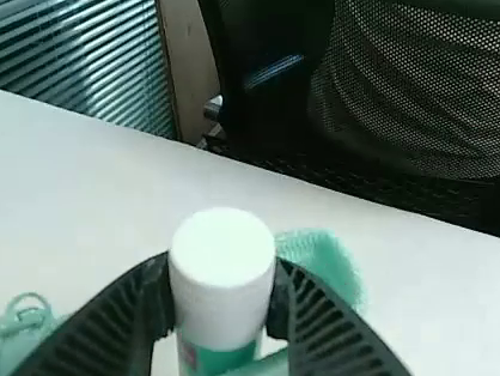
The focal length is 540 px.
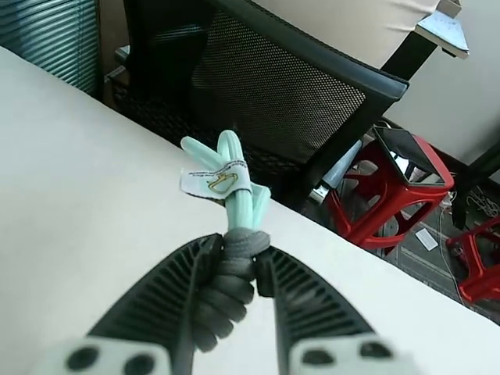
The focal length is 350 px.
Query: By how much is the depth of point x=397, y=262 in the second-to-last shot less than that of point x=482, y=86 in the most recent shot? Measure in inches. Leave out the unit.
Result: 57.9
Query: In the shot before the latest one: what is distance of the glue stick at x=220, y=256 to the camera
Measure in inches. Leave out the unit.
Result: 4.8
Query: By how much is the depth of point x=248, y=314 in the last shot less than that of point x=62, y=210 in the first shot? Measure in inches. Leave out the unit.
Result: 4.1
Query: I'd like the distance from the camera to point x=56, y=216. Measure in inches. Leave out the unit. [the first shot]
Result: 18.0
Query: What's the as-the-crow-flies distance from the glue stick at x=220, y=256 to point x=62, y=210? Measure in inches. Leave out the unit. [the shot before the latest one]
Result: 14.8
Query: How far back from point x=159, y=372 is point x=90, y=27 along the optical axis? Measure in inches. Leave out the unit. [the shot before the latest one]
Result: 26.3
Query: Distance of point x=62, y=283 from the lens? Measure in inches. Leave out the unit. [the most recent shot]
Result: 12.3
